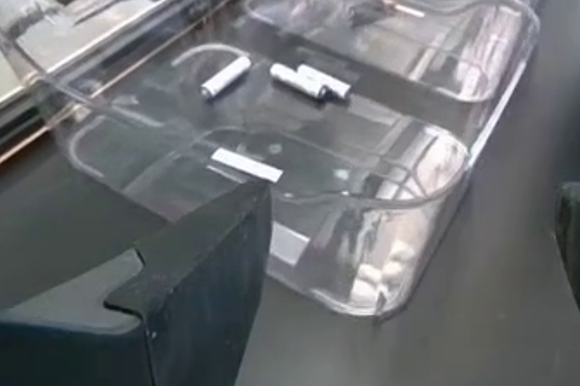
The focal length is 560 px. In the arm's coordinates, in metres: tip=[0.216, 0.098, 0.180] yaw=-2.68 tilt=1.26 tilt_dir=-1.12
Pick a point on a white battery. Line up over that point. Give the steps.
White battery: at (227, 75)
Where the gripper would land: below the image
Offset right in the image ~ -0.099 m
Offset up in the image ~ 0.239 m
Image right, in the arm's axes = (cos(yaw), sin(yaw)) = (cos(-2.68), sin(-2.68)) = (-0.895, -0.445)
Image up, in the arm's axes = (-sin(yaw), cos(yaw)) = (0.445, -0.895)
Move = offset right * image right + offset up * image up = -0.099 * (-0.895, -0.445) + 0.239 * (0.445, -0.895) = (0.195, -0.170) m
New position = tip + move = (0.216, 0.098) + (0.195, -0.170) = (0.411, -0.072) m
Length of the move = sqrt(0.195**2 + (-0.170)**2) = 0.259 m
Lined up already (within 0.02 m)? 0.259 >= 0.02, so no
